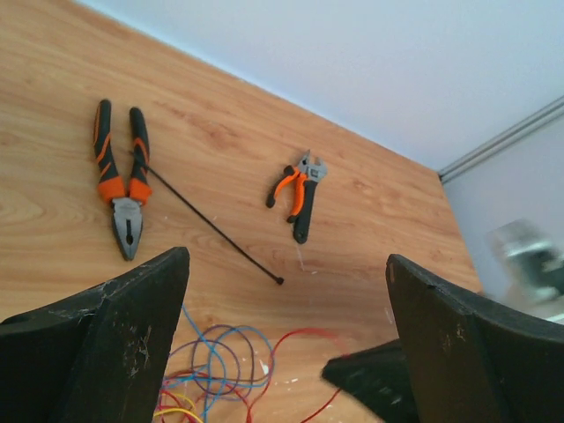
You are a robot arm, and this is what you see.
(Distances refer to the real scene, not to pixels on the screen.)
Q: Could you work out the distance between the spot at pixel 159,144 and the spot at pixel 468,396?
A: 44.0 centimetres.
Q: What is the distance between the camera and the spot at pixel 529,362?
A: 6.0 centimetres.
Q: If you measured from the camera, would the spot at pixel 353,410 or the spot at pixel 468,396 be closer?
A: The spot at pixel 468,396.
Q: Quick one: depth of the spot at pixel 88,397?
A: 7.8 centimetres.
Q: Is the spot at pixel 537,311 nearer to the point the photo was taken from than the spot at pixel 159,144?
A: Yes.
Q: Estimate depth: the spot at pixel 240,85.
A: 60.8 centimetres.
